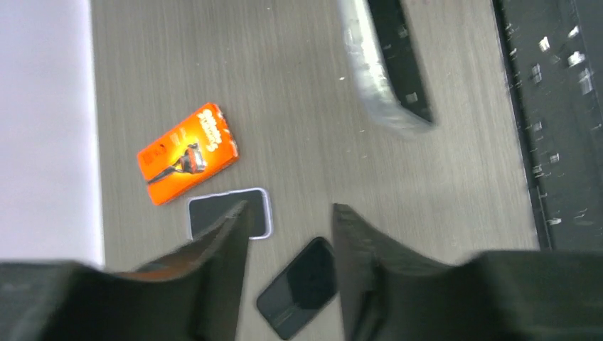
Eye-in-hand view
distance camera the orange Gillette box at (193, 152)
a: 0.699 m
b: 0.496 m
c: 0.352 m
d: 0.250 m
b

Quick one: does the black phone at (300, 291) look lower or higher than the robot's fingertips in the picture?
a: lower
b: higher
a

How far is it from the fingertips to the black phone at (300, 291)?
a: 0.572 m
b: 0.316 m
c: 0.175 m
b

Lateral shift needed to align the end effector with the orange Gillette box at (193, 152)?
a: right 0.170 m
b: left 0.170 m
b

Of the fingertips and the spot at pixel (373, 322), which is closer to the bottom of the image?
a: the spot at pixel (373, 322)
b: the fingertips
a

